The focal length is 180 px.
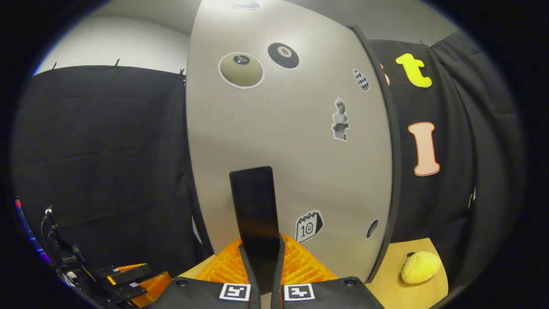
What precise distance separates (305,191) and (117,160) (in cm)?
53.0

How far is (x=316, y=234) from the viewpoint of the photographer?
143 mm

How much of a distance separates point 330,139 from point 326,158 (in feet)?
0.06

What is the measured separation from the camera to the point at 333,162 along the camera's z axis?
15.0cm

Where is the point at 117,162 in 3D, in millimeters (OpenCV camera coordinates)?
(-460, 14, 350)

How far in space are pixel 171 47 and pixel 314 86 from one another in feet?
4.85

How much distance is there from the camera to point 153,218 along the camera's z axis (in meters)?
0.39

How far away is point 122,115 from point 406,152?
751 mm

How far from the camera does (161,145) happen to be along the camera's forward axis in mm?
444

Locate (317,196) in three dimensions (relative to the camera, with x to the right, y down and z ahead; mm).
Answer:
(39, 42, 145)

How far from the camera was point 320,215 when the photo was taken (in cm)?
14.5

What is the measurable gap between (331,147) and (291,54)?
0.11 meters

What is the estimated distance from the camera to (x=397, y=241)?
0.865 feet

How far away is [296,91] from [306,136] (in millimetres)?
47

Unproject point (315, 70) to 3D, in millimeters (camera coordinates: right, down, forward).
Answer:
(42, -95, 150)

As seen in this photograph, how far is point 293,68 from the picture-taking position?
0.475ft

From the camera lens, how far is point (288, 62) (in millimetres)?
144

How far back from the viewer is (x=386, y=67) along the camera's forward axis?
0.27 meters
